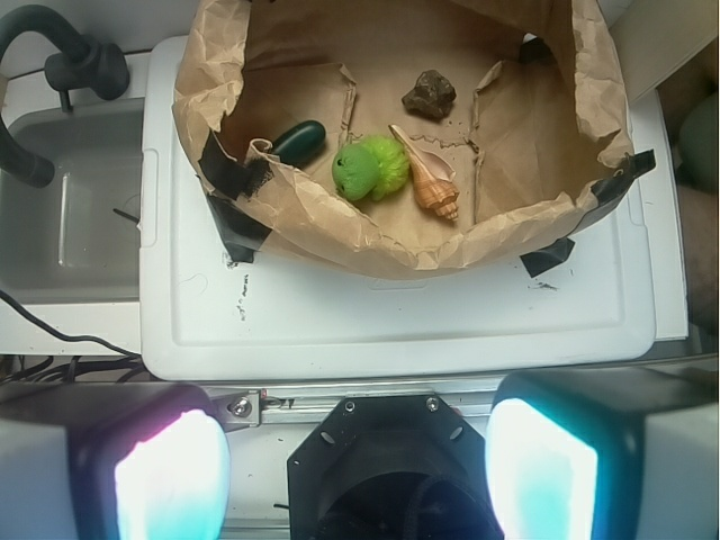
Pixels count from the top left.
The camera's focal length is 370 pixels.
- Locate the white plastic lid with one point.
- [395, 315]
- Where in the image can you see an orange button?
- no orange button in this image
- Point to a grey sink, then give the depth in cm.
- [68, 201], 37.7 centimeters
